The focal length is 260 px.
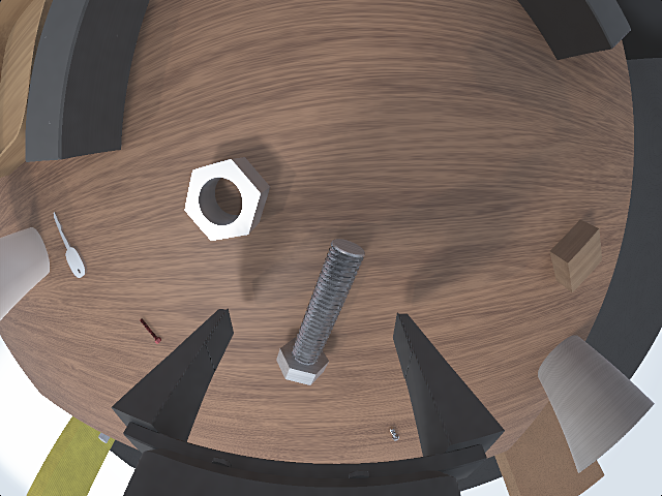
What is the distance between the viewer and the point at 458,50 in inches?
3.36

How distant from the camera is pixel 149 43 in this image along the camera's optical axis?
0.265ft

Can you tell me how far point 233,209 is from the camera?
117 mm

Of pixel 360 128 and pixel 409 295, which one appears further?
pixel 409 295

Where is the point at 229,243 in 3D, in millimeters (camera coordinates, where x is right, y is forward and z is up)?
(-52, 124, 2)

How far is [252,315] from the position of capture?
141 millimetres

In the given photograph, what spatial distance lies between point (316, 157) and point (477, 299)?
0.399 ft

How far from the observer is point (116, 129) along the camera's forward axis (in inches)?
3.65

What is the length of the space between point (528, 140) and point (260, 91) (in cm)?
13.6

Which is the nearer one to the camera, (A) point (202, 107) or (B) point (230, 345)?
(A) point (202, 107)

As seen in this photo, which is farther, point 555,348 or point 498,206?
point 555,348

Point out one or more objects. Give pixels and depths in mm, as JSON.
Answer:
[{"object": "bolt", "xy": [321, 314], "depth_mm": 116}, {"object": "cup", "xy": [569, 388], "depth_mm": 122}, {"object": "block", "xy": [576, 255], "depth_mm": 105}, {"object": "nut", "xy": [208, 204], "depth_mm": 107}, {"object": "key", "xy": [71, 252], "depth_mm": 124}]

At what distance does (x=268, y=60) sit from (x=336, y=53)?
30 mm

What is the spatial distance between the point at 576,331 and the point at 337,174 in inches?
10.15

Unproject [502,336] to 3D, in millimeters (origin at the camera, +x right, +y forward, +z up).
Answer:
(123, 149, -64)

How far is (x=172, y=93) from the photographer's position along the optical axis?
94 millimetres

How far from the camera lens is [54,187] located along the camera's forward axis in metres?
0.108

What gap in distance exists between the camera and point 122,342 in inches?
6.26
